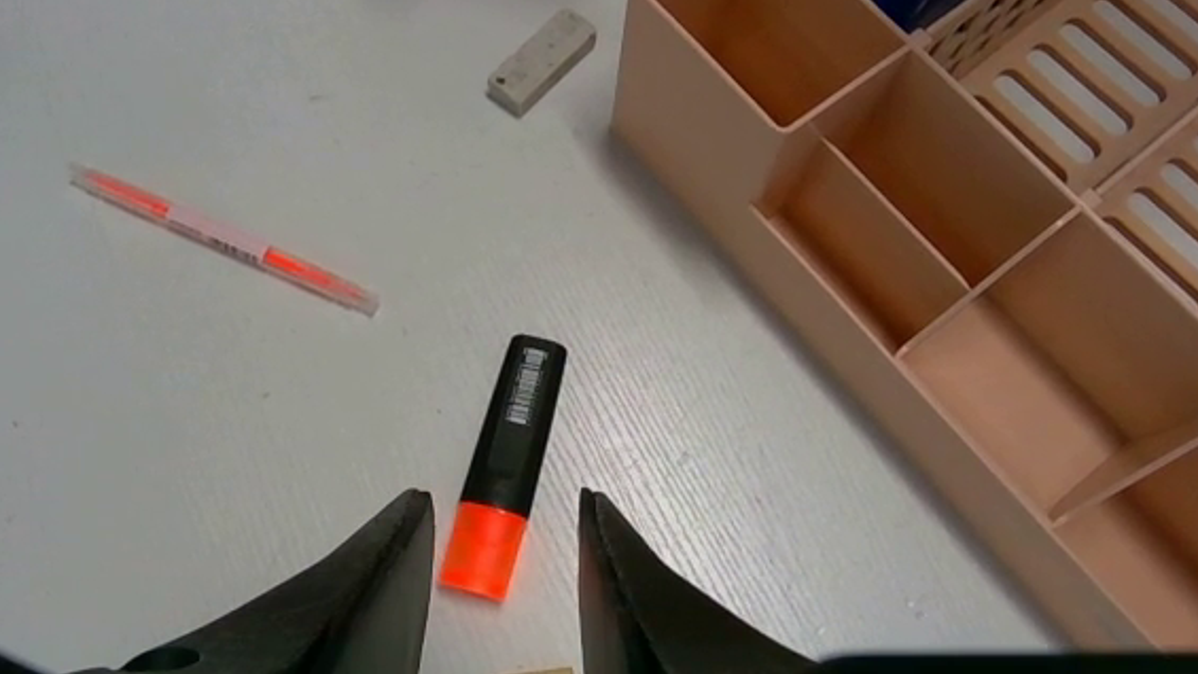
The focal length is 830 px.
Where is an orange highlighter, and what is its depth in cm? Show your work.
Pixel: (488, 522)
Endpoints: (472, 592), (539, 340)
Size in the image = sqrt((539 - 472)^2 + (592 - 340)^2) = 261 px
Actual size ≈ 10.3 cm
Depth = focal length * actual size / size in the image = 830 * 10.3 / 261 = 32.8 cm
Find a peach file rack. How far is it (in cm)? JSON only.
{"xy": [893, 168], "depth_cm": 32.9}
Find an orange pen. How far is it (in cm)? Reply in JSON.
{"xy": [215, 236], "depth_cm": 35.7}
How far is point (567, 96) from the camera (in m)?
0.384
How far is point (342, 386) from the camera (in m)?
0.343
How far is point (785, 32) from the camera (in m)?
0.333
